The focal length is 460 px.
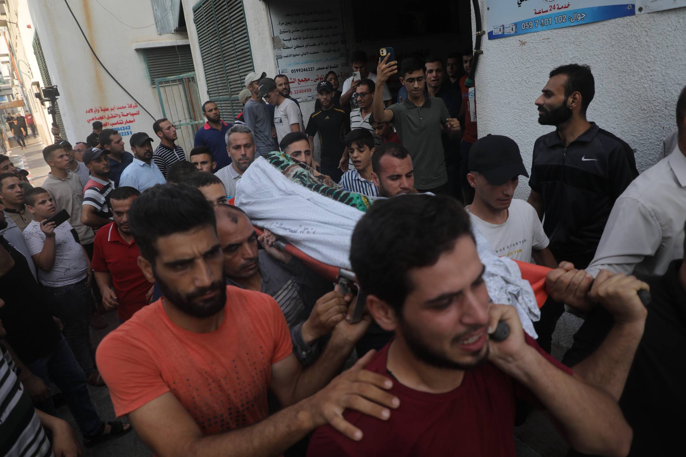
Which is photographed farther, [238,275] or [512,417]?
[238,275]

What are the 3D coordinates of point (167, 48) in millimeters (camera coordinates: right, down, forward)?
(-4891, -5021, 12789)

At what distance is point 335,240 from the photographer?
6.07 feet

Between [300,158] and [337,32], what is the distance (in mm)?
4045

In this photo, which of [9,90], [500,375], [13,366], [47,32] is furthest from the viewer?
[9,90]

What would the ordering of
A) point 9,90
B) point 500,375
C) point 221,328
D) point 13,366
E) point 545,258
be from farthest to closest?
point 9,90 → point 545,258 → point 13,366 → point 221,328 → point 500,375

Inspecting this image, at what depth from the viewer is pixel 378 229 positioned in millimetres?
1166

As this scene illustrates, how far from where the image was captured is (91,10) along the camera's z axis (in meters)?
11.7

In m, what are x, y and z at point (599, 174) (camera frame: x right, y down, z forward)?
(1.47, -0.31, 2.64)

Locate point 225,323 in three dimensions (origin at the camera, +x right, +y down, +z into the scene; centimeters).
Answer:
(-42, 34, 163)

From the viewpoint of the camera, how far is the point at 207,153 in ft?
15.7

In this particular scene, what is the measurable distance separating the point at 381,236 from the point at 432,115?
12.6ft

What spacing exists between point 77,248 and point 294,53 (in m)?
4.63

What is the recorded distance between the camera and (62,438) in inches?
74.6

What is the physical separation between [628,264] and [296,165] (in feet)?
5.19

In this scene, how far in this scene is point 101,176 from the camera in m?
5.38

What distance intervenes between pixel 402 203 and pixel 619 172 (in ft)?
6.55

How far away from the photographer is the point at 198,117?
13090mm

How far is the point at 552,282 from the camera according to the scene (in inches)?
63.6

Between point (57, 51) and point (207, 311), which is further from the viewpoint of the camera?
point (57, 51)

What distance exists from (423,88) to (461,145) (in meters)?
0.72

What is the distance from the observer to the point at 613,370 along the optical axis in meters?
1.38
